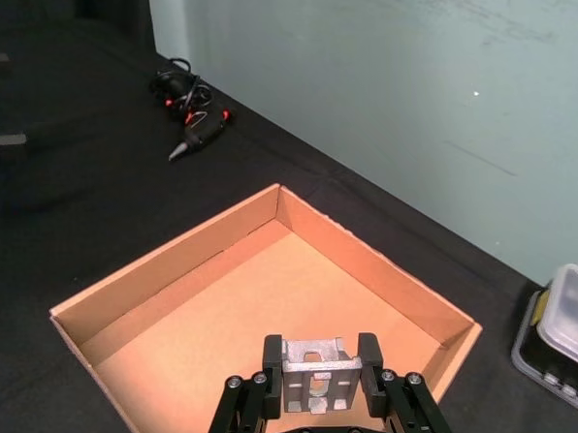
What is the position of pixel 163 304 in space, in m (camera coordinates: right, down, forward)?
(-0.094, 0.066, 0.286)

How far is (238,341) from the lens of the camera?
0.27m

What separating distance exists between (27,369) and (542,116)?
63.7cm

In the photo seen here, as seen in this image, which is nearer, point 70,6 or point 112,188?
point 112,188

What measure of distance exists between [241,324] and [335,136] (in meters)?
0.59

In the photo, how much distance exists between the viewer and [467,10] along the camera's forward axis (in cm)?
53.1

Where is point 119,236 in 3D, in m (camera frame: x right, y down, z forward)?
(-0.146, 0.018, 0.330)

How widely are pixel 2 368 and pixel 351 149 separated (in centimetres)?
67.5

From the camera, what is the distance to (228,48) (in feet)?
3.00

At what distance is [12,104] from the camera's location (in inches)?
17.73

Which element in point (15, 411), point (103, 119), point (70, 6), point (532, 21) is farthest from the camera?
point (70, 6)

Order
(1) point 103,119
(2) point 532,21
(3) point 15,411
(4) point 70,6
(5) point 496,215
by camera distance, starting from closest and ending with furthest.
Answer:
(3) point 15,411 → (1) point 103,119 → (2) point 532,21 → (5) point 496,215 → (4) point 70,6

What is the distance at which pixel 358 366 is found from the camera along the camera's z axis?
148 mm

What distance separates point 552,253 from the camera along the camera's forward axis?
600 millimetres

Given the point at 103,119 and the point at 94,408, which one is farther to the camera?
the point at 103,119

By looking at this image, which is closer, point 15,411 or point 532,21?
point 15,411

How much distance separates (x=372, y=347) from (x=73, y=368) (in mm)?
202

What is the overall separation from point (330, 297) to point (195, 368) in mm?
117

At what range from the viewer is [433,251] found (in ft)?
1.21

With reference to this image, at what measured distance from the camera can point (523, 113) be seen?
54.0cm

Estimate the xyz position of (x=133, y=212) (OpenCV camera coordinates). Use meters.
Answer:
(-0.144, -0.004, 0.353)

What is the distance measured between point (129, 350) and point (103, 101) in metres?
0.35

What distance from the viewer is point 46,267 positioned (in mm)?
297
